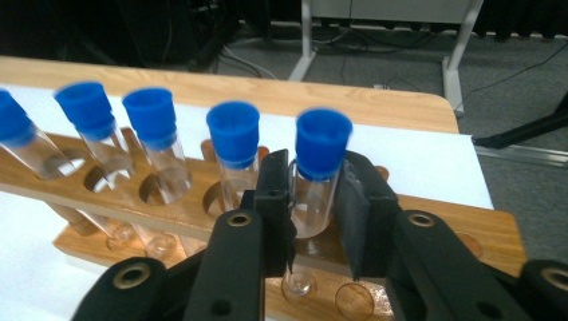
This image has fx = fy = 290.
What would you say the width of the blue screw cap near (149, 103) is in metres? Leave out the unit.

0.015

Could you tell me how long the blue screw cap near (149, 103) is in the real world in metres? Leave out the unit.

0.022

